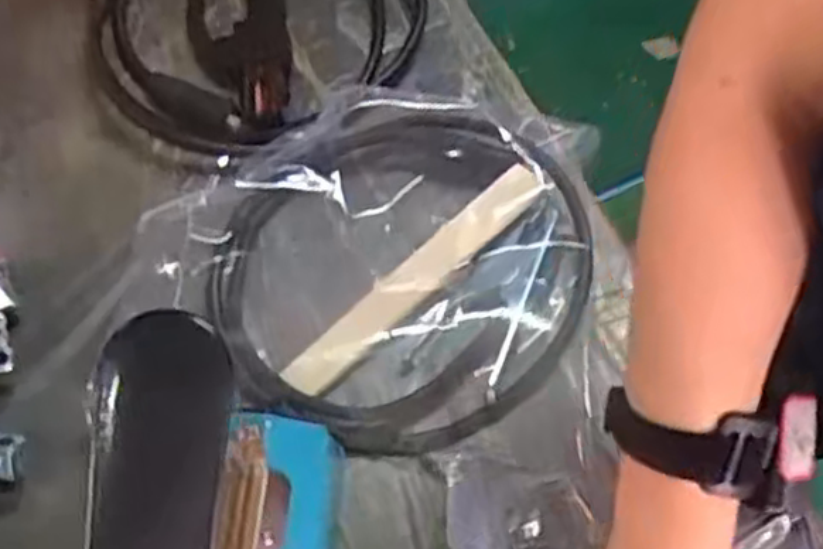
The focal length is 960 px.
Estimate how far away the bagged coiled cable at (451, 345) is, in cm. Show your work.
Edge pixels: (208, 279), (593, 279)
Physical size ≈ 23.9 cm
Apparent size = 593 - 208 = 385 px
Distance from the camera = focal length × physical size / apparent size = 960 × 23.9 / 385 = 59.6 cm
